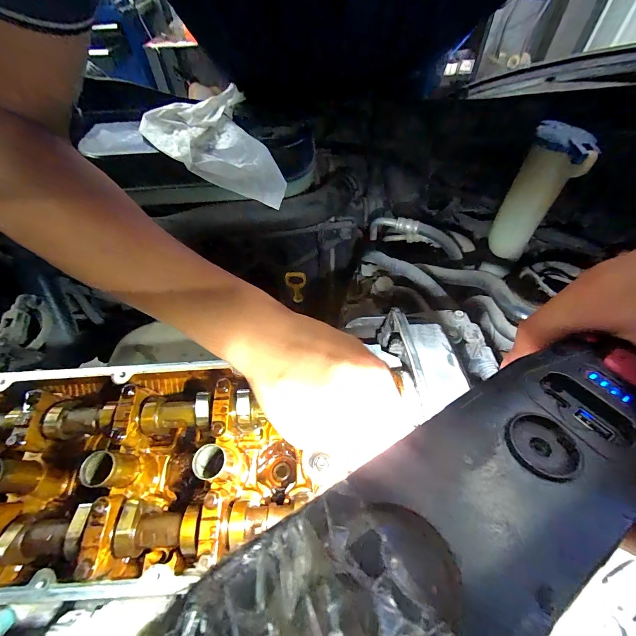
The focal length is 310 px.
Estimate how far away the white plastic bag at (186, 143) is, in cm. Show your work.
Edges: (84, 135), (285, 192)
True size ≈ 25.4 cm
Apparent size = sqrt((285 - 84)^2 + (192 - 135)^2) = 209 px
Depth = focal length * true size / apparent size = 310 * 25.4 / 209 = 37.7 cm
